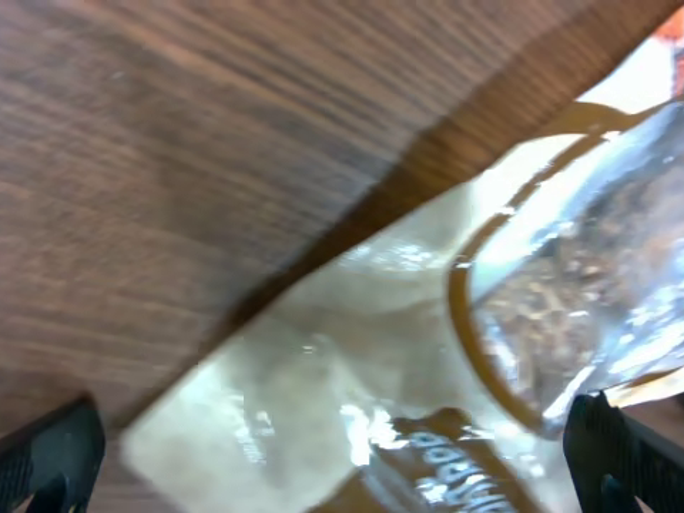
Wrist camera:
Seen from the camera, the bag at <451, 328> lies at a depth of 0.127 metres.
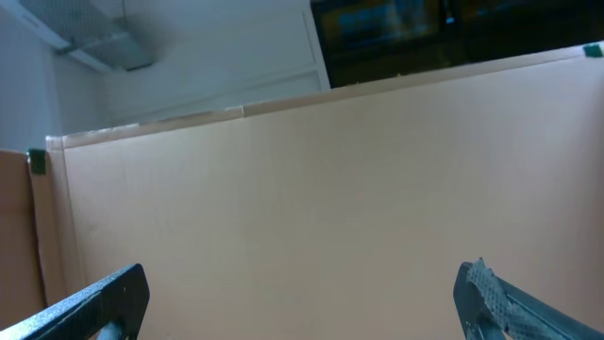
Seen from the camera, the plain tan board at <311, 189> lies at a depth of 0.802 metres.
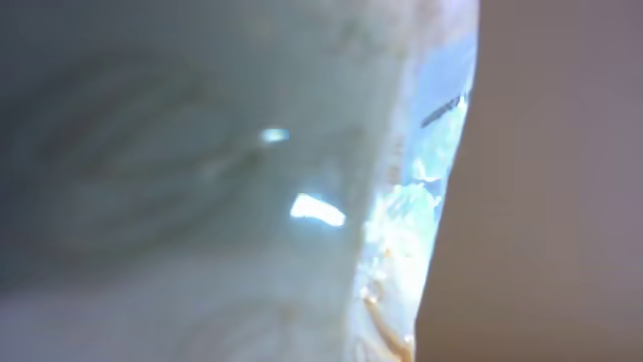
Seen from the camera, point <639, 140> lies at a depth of 0.240 metres.
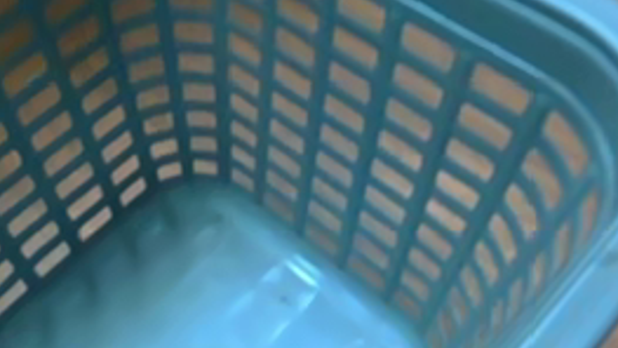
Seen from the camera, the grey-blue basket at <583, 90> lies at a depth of 0.283 metres.
